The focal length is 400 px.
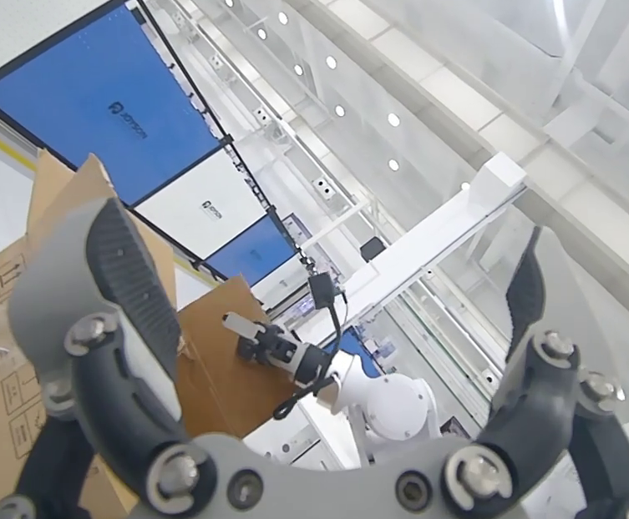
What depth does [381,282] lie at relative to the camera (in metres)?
6.470

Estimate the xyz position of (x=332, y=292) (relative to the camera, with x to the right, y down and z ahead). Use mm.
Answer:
(27, 45, 561)

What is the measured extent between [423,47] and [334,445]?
604.6cm

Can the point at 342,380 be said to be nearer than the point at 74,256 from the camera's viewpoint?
No

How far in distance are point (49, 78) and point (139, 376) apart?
2.783 meters

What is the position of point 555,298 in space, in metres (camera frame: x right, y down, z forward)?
(0.055, 0.009, 0.090)

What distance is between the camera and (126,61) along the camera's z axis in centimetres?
232.9

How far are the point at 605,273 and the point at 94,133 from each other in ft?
21.681

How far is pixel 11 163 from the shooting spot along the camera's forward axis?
7.367 ft

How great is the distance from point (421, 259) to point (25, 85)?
542.1cm

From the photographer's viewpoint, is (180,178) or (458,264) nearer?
(180,178)

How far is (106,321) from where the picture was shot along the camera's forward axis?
3.20 inches

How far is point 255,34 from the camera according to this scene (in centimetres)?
791.1

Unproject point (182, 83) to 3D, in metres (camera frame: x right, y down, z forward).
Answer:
(-0.944, -1.249, 2.726)

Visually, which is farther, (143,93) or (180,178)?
(180,178)

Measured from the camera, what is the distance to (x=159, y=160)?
3129 mm

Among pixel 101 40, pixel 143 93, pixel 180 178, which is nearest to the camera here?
pixel 101 40

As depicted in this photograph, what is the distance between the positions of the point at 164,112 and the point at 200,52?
591.2 centimetres

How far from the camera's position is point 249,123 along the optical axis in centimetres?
766.7

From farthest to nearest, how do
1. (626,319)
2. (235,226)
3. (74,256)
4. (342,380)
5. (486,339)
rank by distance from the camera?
1. (486,339)
2. (626,319)
3. (235,226)
4. (342,380)
5. (74,256)

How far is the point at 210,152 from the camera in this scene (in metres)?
3.373

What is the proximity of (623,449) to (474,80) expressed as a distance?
6541mm

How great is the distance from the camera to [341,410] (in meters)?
0.522
